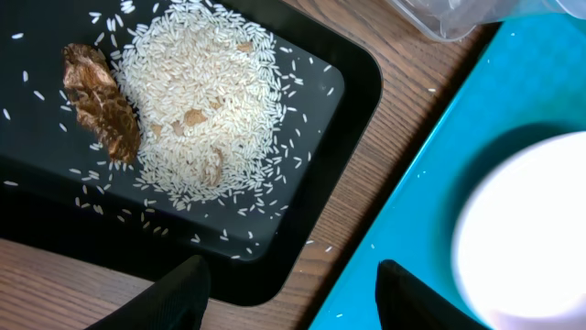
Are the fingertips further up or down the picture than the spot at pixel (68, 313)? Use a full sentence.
In the picture, the fingertips appear further up.
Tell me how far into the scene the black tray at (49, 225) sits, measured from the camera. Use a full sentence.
The camera sees the black tray at (49, 225) at a depth of 0.196 meters.
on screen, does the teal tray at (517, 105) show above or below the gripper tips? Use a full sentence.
In the 2D image, the teal tray at (517, 105) is above the gripper tips.
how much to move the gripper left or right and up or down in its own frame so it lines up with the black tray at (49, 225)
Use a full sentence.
To line the gripper up with the black tray at (49, 225) in its own frame, it should move 0.162 meters left and 0.050 meters down.
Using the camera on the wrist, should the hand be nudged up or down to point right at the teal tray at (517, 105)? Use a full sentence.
The gripper, to aim squarely at the teal tray at (517, 105), must move in the image up.
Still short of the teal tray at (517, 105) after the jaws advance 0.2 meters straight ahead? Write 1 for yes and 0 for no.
0
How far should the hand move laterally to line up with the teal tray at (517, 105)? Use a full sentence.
The lateral offset of the teal tray at (517, 105) from the gripper fingertips is 0.182 meters right.
